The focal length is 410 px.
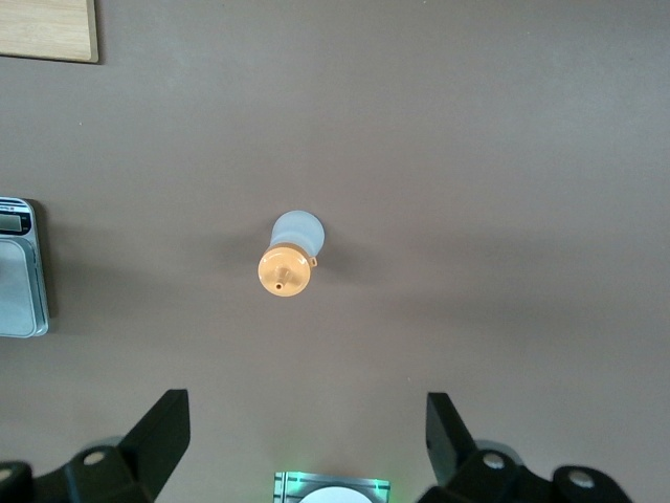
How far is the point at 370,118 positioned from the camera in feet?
1.689

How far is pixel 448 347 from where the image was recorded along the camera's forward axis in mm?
606

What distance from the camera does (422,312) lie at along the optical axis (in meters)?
0.591

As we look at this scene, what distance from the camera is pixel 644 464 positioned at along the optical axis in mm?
662

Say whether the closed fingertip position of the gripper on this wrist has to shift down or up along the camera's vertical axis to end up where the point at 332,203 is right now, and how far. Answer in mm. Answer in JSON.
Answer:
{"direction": "up", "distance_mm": 126}

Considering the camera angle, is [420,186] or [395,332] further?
[395,332]

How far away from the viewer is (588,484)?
0.302 feet

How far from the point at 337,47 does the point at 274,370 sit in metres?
0.461

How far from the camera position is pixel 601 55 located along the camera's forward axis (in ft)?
1.601

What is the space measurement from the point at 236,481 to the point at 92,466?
68.6 cm

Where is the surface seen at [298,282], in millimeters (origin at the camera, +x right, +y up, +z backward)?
(-39, -29, -408)

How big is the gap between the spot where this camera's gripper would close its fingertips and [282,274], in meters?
0.243

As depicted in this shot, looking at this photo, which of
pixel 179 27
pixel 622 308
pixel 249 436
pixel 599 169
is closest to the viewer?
pixel 179 27

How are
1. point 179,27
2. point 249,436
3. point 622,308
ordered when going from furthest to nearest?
1. point 249,436
2. point 622,308
3. point 179,27

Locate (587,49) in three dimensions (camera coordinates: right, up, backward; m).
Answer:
(0.303, 0.247, -0.486)

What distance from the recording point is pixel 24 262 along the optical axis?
54.2 centimetres

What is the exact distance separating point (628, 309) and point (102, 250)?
0.763 metres

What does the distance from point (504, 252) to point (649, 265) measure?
20.8 cm

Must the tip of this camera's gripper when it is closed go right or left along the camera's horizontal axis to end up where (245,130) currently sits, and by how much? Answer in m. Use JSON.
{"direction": "left", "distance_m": 0.108}

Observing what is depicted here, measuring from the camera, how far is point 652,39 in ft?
1.581

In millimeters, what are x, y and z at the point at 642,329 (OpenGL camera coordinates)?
(449, -112, -591)

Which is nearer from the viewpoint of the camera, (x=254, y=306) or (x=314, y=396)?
(x=254, y=306)

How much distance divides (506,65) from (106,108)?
507 mm

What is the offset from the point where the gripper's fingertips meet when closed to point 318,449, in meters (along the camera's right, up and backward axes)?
(-0.020, -0.263, -0.501)

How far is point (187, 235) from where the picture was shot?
1.851ft

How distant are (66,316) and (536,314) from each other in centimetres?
69.8

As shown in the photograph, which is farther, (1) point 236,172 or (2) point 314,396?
(2) point 314,396
